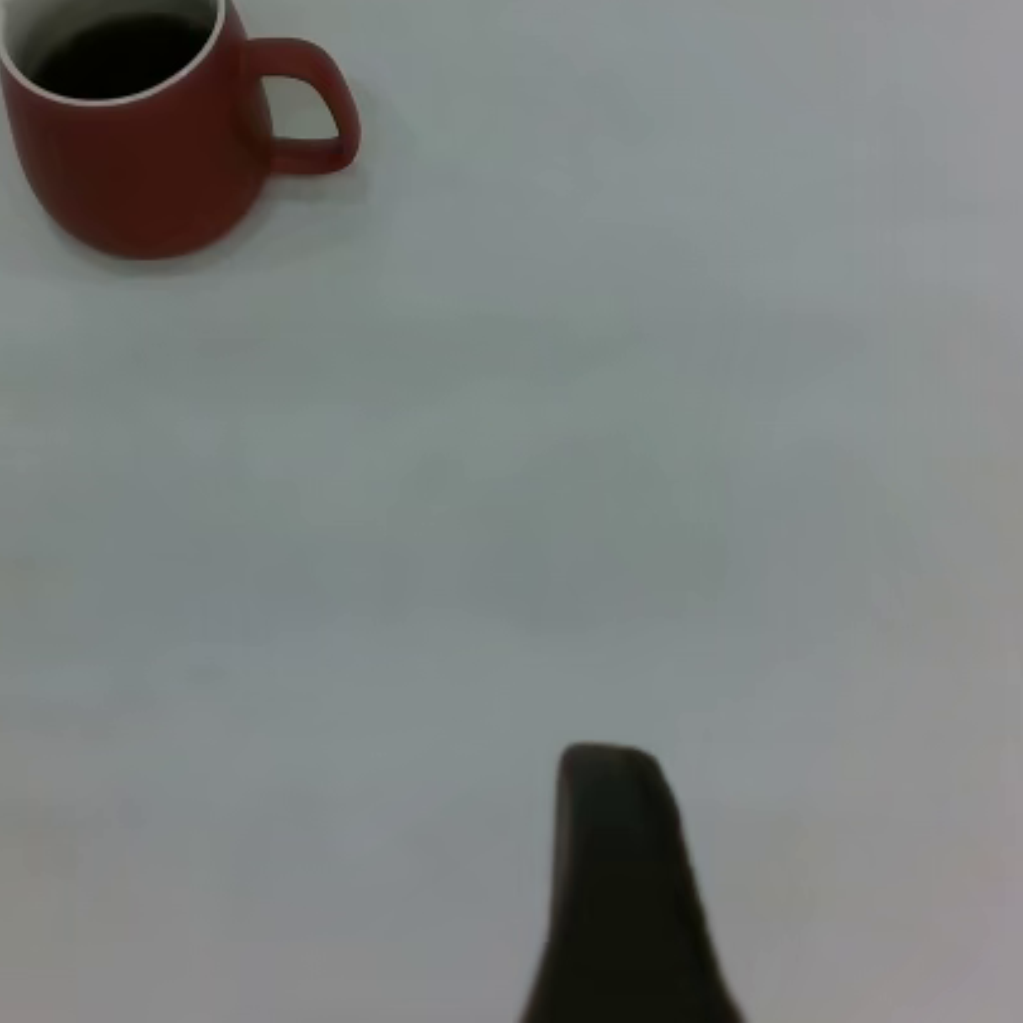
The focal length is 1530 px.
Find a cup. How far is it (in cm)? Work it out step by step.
Location: (145, 175)
Edges: (20, 162), (246, 33)
Size in pixels = √((246 − 20)² + (162 − 33)²) = 260 px
Physical size ≈ 9.3 cm
Depth = focal length × physical size ÷ size in pixels = 1530 × 9.3 ÷ 260 = 54.7 cm
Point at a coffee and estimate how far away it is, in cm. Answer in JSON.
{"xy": [125, 56], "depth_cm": 58.4}
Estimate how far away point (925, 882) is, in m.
0.456
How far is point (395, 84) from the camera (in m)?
0.619
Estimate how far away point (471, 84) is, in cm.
61.7
